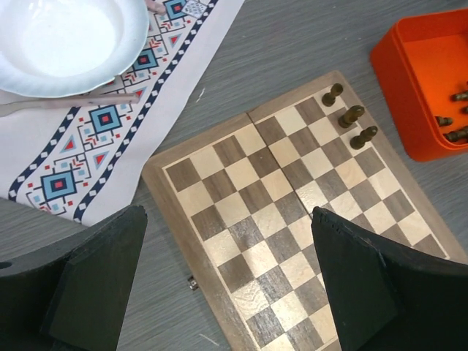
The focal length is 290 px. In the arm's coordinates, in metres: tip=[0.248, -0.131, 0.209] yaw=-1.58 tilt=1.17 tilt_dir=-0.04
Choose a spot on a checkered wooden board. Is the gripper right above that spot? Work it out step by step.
Checkered wooden board: pixel (244, 184)
Going straight down, the gripper lands at: (217, 238)
Offset right in the image ≈ 0.029 m
Offset up in the image ≈ 0.060 m
Image right, in the arm's axes = (cos(yaw), sin(yaw)) = (cos(-1.58), sin(-1.58)) = (-0.009, -1.000)
Image up, in the arm's axes = (-sin(yaw), cos(yaw)) = (1.000, -0.009)
Move = offset right × image right + offset up × image up = 0.029 × (-0.009, -1.000) + 0.060 × (1.000, -0.009) = (0.060, -0.030) m
Goal = tip + move = (0.248, -0.131) + (0.060, -0.030) = (0.308, -0.161) m
Length of the move = √(0.060² + (-0.030)²) = 0.067 m
Lined up (within 0.02 m)? 0.067 ≥ 0.02, so no
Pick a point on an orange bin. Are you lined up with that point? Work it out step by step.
Orange bin: pixel (420, 58)
Going straight down, the gripper lands at: (217, 238)
Offset right in the image ≈ 0.298 m
Offset up in the image ≈ 0.265 m
Image right, in the arm's axes = (cos(yaw), sin(yaw)) = (cos(-1.58), sin(-1.58)) = (-0.009, -1.000)
Image up, in the arm's axes = (-sin(yaw), cos(yaw)) = (1.000, -0.009)
Move = offset right × image right + offset up × image up = 0.298 × (-0.009, -1.000) + 0.265 × (1.000, -0.009) = (0.262, -0.300) m
Goal = tip + move = (0.248, -0.131) + (0.262, -0.300) = (0.510, -0.431) m
Length of the move = √(0.262² + (-0.300)²) = 0.398 m
Lined up (within 0.02 m)? 0.398 ≥ 0.02, so no
